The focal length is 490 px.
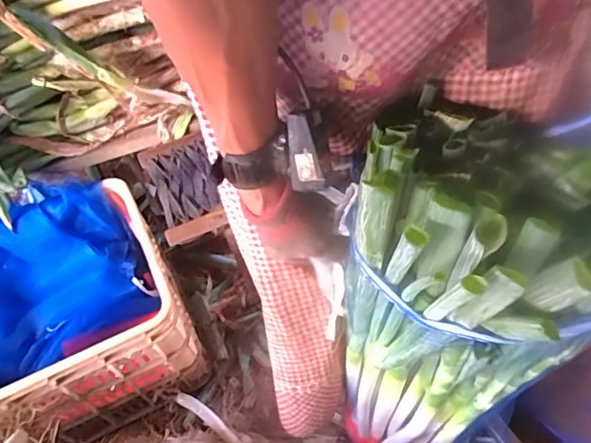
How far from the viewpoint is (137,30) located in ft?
3.300

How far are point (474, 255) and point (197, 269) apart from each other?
85.5 cm

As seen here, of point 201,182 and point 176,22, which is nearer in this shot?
point 176,22

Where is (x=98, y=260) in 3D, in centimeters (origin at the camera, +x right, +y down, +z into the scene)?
(-40.3, 8.3, 98.9)

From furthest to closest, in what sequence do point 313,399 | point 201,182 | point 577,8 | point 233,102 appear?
point 201,182 → point 313,399 → point 577,8 → point 233,102

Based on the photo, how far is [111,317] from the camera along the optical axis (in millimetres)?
975

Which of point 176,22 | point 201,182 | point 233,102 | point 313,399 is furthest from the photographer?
point 201,182

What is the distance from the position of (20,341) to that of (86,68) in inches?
21.53

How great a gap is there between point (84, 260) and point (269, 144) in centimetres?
71.2

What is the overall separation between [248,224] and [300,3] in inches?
9.50

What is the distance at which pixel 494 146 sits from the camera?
1.480 feet

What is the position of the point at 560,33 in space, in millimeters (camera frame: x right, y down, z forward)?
(239, -168, 467)

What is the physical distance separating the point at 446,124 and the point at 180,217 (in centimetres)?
52.9

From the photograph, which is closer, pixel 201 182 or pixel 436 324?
pixel 436 324

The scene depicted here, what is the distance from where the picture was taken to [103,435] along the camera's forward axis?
950mm

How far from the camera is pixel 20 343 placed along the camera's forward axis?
37.09 inches

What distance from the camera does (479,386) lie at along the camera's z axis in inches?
22.75

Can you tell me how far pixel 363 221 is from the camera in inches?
16.24

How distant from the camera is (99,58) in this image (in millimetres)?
982

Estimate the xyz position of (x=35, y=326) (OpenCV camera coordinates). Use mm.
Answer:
(-520, 211, 952)

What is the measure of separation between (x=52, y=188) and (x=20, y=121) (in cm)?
13.4

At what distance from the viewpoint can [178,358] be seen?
87.3 centimetres

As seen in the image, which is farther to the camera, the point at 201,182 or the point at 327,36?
the point at 201,182
